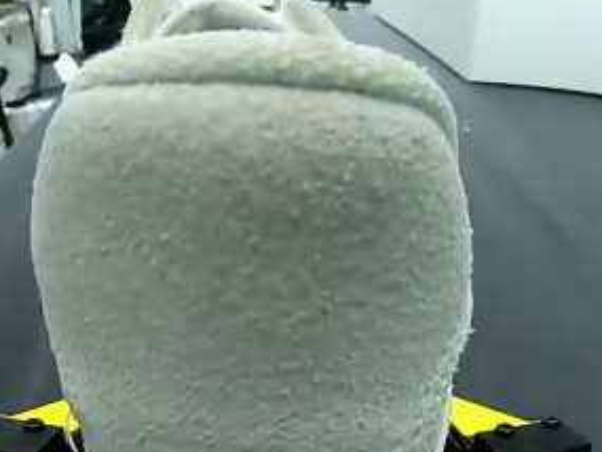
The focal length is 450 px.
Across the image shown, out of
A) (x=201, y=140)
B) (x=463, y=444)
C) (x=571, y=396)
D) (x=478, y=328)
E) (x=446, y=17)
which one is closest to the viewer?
(x=201, y=140)

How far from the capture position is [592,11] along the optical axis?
362mm

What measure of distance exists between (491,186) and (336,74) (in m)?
0.221

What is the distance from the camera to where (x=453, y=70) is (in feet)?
1.433

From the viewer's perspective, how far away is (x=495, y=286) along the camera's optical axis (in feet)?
0.592

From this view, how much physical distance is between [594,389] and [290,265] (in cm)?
15.0

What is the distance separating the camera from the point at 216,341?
0.055 m

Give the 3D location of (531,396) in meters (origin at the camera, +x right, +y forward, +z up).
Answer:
(0.083, 0.136, -0.059)

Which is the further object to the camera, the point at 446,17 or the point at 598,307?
the point at 446,17

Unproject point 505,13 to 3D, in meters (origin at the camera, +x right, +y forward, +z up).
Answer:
(0.200, 0.364, 0.204)

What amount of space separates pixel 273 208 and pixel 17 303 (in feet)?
0.554

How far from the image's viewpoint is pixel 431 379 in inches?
2.46

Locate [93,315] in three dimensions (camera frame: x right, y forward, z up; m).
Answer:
(-0.028, 0.056, -0.012)

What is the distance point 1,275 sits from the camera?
7.04 inches

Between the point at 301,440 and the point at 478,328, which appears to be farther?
the point at 478,328

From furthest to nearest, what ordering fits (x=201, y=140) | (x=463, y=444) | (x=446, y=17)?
(x=446, y=17) → (x=463, y=444) → (x=201, y=140)

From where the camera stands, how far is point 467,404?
9.8cm

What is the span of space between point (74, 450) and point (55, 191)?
0.203 ft

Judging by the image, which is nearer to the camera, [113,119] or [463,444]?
[113,119]

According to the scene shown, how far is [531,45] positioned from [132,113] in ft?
1.494

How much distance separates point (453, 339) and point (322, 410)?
2.2 centimetres

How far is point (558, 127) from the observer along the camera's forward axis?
1.094 feet

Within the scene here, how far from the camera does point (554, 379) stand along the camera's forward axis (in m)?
0.141
